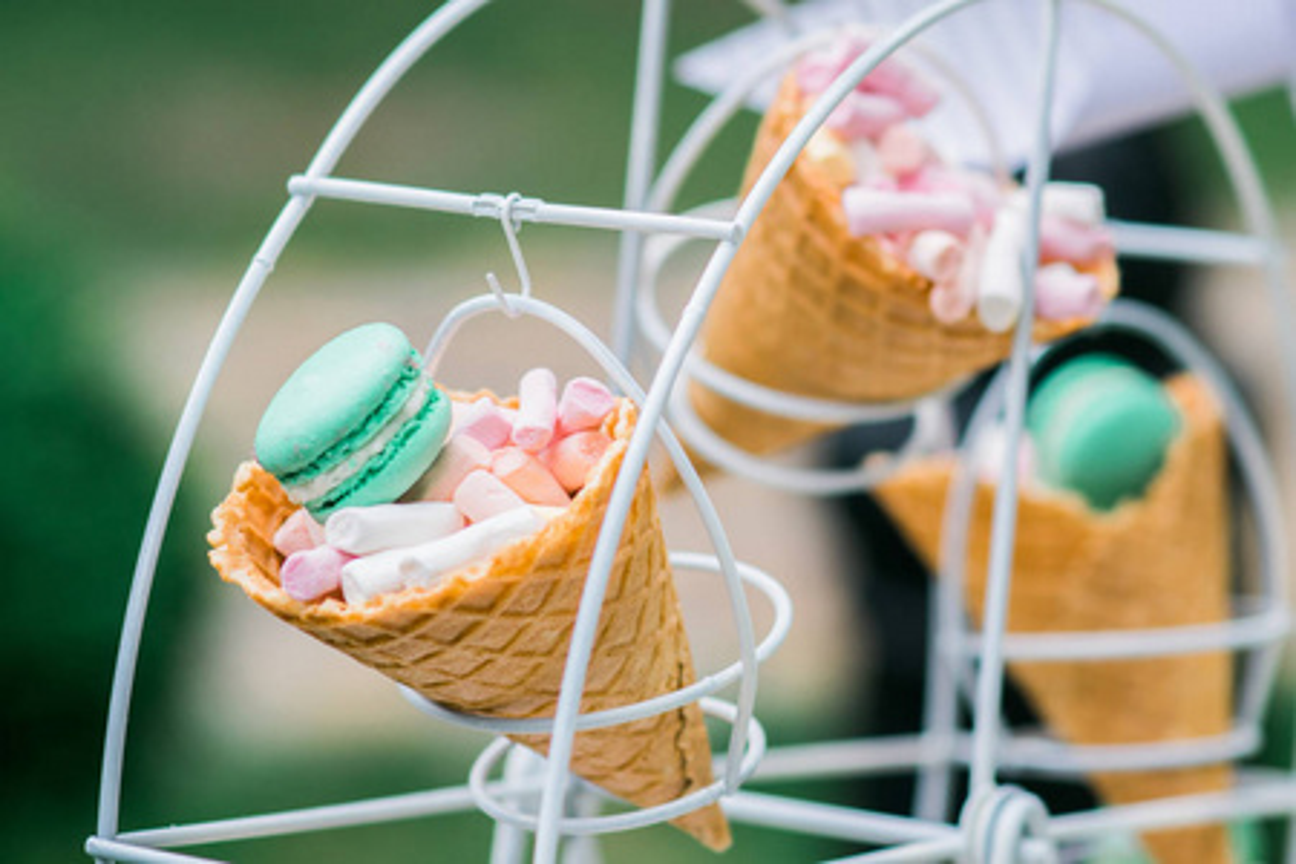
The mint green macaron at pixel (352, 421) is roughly 4 centimeters across.
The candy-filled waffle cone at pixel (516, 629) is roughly 8 centimeters across.
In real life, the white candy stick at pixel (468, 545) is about 4 centimeters long.
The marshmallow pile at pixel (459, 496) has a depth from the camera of 49 centimeters.
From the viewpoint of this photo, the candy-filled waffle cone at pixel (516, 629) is 48 centimeters away.
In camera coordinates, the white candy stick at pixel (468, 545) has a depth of 47 centimeters.
